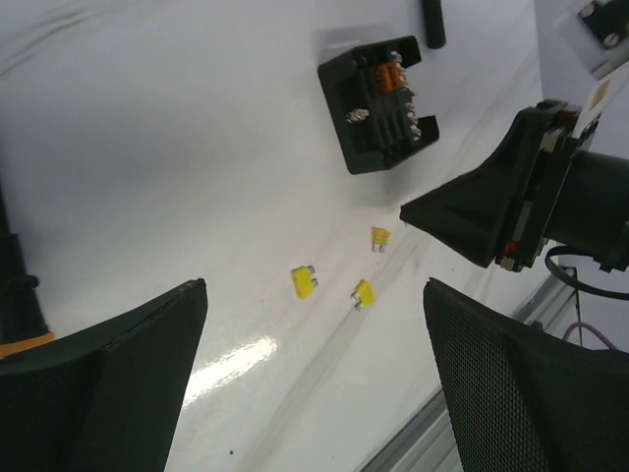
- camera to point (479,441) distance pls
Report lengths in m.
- about 0.101 meters
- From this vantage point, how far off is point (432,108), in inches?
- about 15.0 inches
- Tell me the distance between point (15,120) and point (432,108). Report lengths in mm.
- about 338 millimeters
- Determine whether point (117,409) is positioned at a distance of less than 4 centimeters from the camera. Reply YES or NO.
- NO
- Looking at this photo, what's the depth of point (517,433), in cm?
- about 8.3 centimeters
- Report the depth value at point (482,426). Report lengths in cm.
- about 9.9 centimeters
